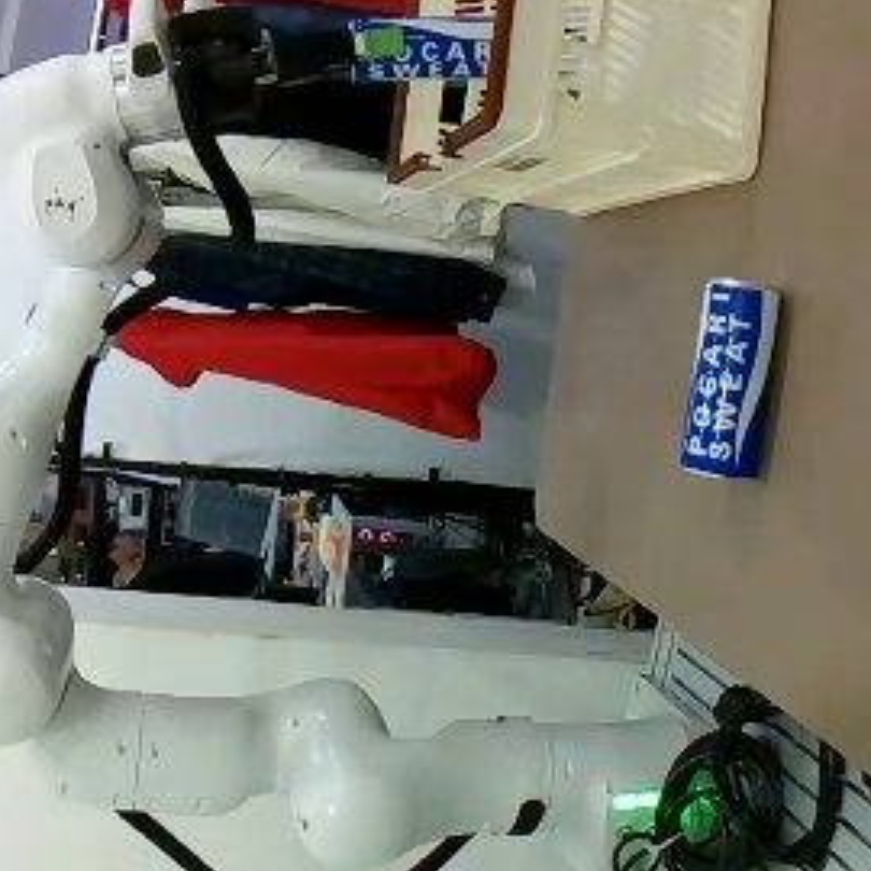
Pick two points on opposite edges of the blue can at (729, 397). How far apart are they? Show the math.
Physical span: about 13.0 cm
Edges: (718, 476), (745, 285)
Span in the image = sqrt((745 - 718)^2 + (476 - 285)^2) = 193 px
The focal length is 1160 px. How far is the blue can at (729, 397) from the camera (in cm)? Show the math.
Distance = focal length * physical span / span in the image = 1160 * 13.0 / 193 = 78.1 cm
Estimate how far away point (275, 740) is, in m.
1.054
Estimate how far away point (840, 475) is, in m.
0.674
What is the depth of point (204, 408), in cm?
267.9
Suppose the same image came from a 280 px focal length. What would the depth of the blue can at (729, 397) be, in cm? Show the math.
Distance = focal length * physical span / span in the image = 280 * 13.0 / 193 = 18.9 cm
